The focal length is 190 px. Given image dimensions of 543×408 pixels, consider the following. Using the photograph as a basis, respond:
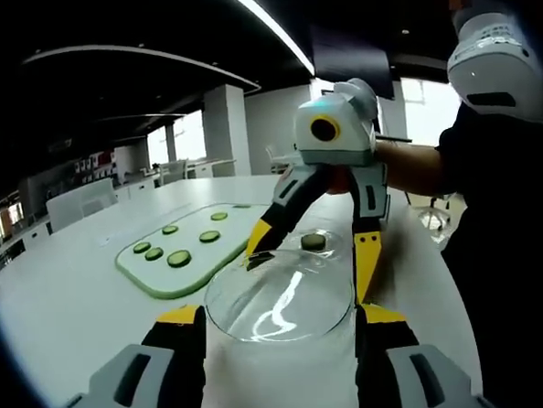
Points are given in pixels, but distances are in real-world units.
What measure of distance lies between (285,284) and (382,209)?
10.1 centimetres

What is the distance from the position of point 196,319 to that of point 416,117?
5.255 m

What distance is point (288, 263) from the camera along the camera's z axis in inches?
6.56

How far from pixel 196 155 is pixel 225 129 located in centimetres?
167.2

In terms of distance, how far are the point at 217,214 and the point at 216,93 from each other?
4.746 meters

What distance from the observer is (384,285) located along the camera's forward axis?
149 mm

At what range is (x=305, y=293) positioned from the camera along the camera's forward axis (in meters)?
0.138

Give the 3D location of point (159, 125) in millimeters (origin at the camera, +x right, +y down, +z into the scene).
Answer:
(-3916, -2755, 5545)

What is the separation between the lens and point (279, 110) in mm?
4696

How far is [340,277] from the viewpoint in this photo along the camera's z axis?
0.143 m

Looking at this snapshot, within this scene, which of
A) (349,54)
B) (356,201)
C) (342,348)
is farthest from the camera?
(349,54)

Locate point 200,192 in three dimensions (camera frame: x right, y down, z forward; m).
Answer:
(-0.265, -0.044, 0.692)

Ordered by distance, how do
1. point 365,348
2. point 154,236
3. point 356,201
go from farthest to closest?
point 154,236 → point 356,201 → point 365,348

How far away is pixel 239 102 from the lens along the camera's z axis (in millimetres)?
4353

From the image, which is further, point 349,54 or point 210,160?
point 210,160

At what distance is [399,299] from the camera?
0.127m

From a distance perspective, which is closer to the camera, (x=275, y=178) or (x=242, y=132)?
(x=275, y=178)

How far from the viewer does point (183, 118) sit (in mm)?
5341

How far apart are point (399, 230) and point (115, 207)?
1.041 metres

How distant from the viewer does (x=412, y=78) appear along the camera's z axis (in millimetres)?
3007

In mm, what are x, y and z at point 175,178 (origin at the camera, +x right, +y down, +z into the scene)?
(-1501, -406, 2767)

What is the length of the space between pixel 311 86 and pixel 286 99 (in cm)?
73.9

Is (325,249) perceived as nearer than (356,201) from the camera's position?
No
